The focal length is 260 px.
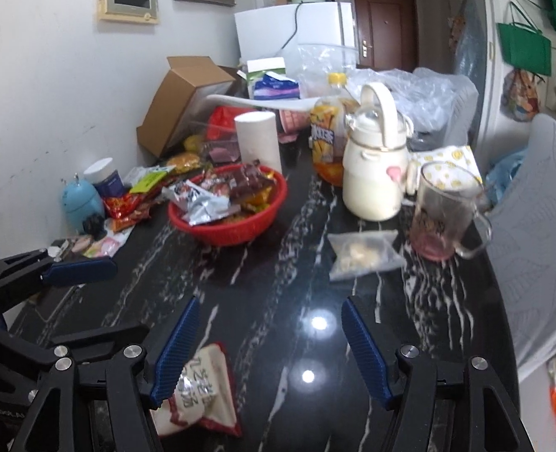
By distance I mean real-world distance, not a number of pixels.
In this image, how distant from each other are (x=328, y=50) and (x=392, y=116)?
509 mm

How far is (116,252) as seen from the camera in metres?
0.38

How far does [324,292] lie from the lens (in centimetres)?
28.7

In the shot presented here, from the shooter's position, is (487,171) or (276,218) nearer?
(276,218)

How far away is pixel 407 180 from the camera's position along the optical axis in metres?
0.31

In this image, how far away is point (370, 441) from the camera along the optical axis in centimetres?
15.2

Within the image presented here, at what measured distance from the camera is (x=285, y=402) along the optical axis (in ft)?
0.64

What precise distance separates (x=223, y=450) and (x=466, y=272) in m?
0.35

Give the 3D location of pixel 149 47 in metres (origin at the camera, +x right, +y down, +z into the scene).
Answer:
(-0.371, -0.528, 0.556)

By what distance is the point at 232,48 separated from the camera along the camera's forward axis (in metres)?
1.02

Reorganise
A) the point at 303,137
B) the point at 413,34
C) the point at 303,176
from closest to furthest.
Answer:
the point at 303,176 → the point at 303,137 → the point at 413,34

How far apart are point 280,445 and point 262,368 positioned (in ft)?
0.27

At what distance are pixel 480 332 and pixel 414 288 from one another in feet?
0.34

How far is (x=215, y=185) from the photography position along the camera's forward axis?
397mm

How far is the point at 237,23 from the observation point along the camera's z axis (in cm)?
86.2

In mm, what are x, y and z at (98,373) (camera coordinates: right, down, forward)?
(-61, 50, 61)

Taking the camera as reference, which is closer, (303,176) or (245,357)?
(245,357)

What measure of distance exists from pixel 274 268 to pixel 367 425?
8.45 inches

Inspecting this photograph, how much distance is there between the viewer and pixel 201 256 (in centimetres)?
35.4

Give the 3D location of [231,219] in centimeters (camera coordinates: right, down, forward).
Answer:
(-6.4, -1.0, 35.1)

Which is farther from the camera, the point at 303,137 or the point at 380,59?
the point at 380,59

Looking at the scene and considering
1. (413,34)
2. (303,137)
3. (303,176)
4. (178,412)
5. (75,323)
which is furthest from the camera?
(413,34)

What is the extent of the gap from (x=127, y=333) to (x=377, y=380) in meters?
0.11
